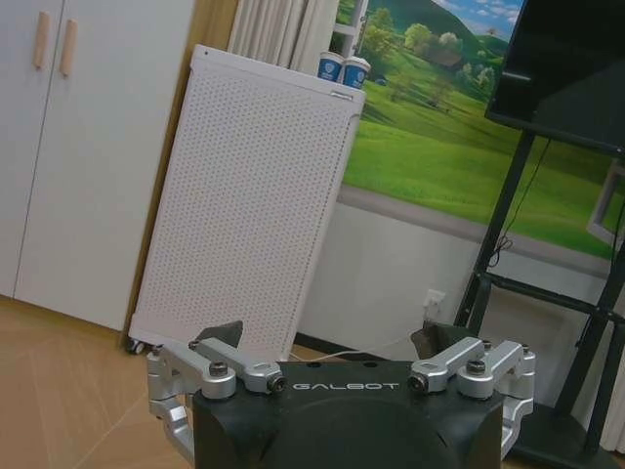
Measured from the camera, point (459, 251) is 1.69m away.
Measured from the camera, point (209, 126) is 1.22m away.
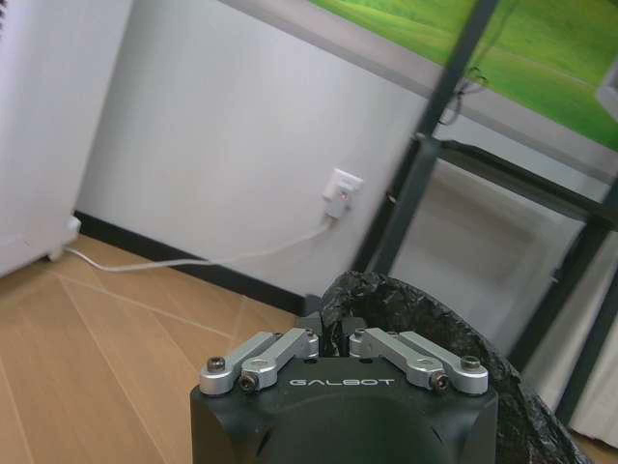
Measured from the camera, point (240, 197) is 1.03m away.
Measured from the camera, point (435, 192) is 1.05m away.
